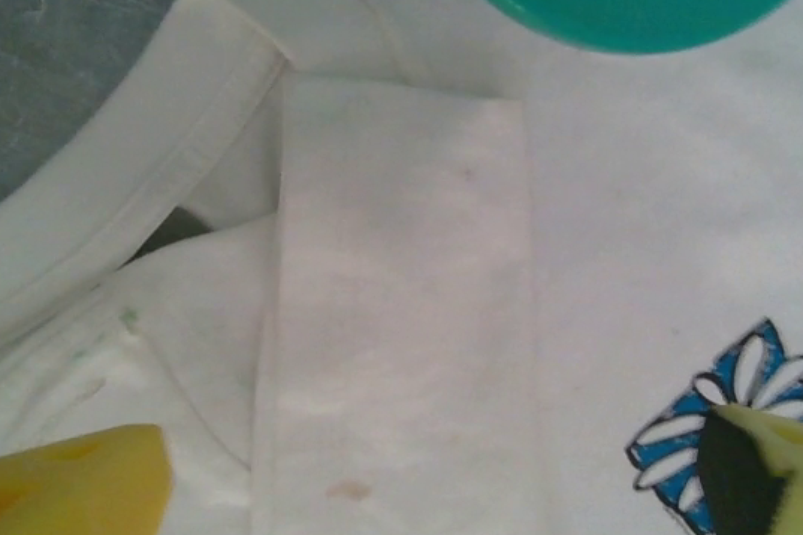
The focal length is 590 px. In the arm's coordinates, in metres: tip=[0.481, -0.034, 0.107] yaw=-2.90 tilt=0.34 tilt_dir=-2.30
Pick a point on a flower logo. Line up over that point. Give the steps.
Flower logo: pixel (752, 375)
Going straight down, the gripper lands at: (347, 260)
Offset right in the image ≈ 0.156 m
Offset up in the image ≈ -0.064 m
Image right, in the arm's axes = (cos(yaw), sin(yaw)) = (cos(-2.90), sin(-2.90)) = (-0.971, -0.239)
Image up, in the arm's axes = (-sin(yaw), cos(yaw)) = (0.239, -0.971)
Move = offset right × image right + offset up × image up = 0.156 × (-0.971, -0.239) + (-0.064) × (0.239, -0.971) = (-0.167, 0.025) m
New position = tip + move = (0.481, -0.034) + (-0.167, 0.025) = (0.314, -0.009) m
Length of the move = √((-0.167)² + 0.025²) = 0.169 m
Already lined up (within 0.02 m)? 0.169 ≥ 0.02, so no
